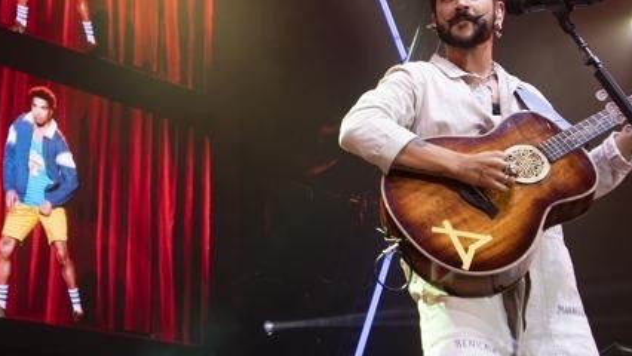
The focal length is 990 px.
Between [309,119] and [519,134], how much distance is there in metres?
5.35

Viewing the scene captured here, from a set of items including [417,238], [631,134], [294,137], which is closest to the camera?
[417,238]

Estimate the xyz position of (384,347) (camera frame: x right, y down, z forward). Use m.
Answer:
(0.53, 1.30, 7.56)

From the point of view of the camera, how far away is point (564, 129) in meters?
2.79

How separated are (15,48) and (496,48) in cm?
361

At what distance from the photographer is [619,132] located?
2.94m

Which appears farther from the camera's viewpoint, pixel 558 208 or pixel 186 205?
pixel 186 205

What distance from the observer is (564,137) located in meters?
2.74

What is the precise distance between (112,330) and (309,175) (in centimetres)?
208

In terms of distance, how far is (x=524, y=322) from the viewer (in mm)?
2491

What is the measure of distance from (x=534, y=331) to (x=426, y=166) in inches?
19.5

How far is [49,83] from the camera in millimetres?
6850

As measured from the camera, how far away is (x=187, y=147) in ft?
24.6

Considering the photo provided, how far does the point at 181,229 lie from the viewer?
730 cm

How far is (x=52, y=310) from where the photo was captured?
6371 mm

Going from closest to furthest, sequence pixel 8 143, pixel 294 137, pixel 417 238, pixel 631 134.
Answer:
1. pixel 417 238
2. pixel 631 134
3. pixel 8 143
4. pixel 294 137

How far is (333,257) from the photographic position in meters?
7.60

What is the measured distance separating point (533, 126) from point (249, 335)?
485cm

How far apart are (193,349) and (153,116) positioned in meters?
1.75

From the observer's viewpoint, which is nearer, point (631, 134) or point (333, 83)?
point (631, 134)

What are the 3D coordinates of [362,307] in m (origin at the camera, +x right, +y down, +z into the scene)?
(0.35, 0.98, 7.48)

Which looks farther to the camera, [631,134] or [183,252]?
[183,252]

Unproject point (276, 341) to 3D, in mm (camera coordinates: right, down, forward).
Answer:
(-282, 1176, 7081)
